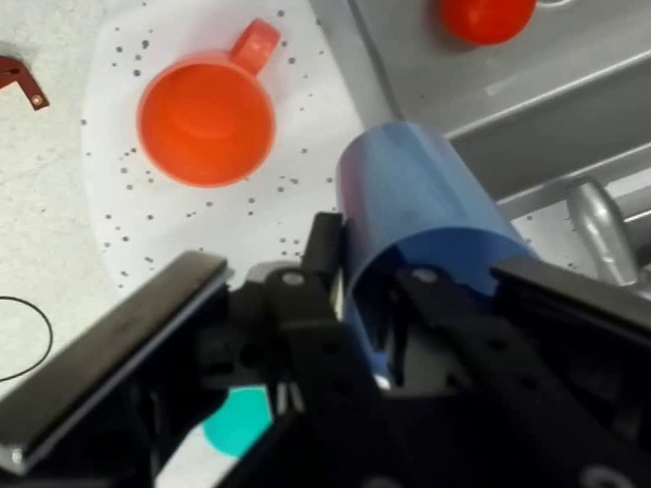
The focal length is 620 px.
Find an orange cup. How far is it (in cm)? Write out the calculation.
Pixel: (207, 126)
Endpoints: (191, 55), (253, 170)
Apparent size = √((253 − 191)² + (170 − 55)²) = 131 px
Physical size ≈ 5.4 cm
Depth = focal length × physical size / apparent size = 620 × 5.4 / 131 = 25.6 cm
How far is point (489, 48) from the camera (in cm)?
34.1
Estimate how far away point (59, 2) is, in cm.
79.7
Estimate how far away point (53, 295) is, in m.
1.019
